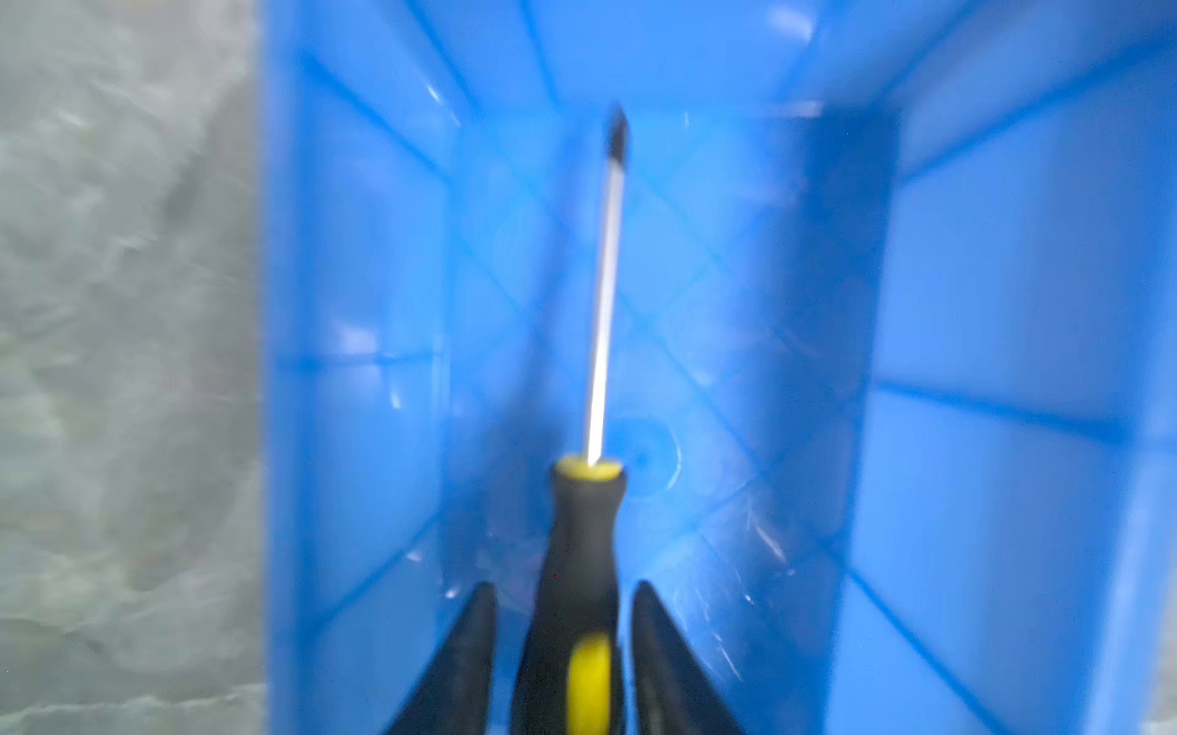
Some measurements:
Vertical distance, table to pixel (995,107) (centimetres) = 3.8
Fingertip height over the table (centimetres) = 3.3
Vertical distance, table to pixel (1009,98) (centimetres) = 4.1
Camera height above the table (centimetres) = 12.1
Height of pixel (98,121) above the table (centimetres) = 0.0
